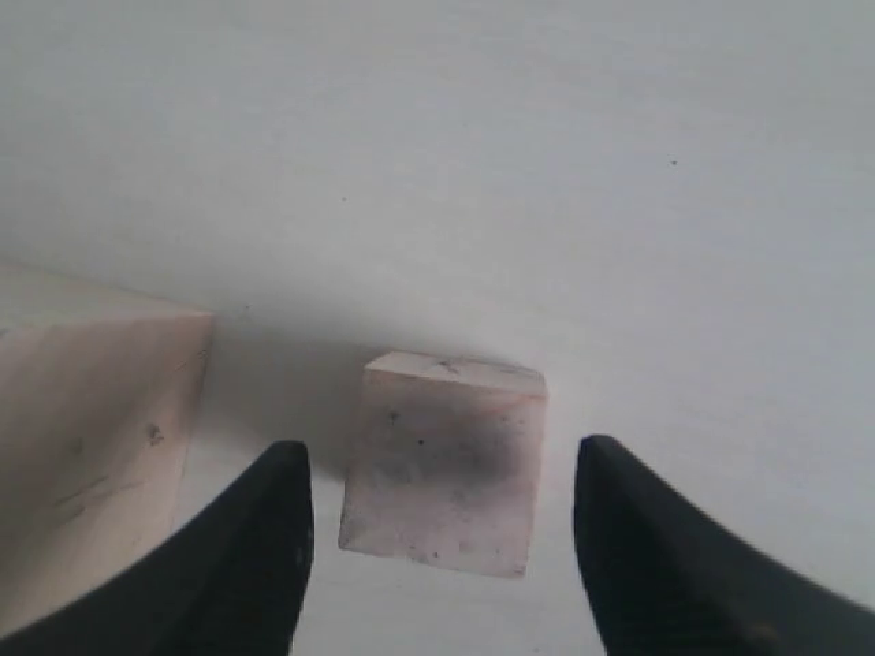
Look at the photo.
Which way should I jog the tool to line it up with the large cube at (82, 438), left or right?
left

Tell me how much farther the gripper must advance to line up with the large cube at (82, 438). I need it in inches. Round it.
1 in

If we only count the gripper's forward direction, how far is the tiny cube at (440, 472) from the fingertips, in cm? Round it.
2 cm

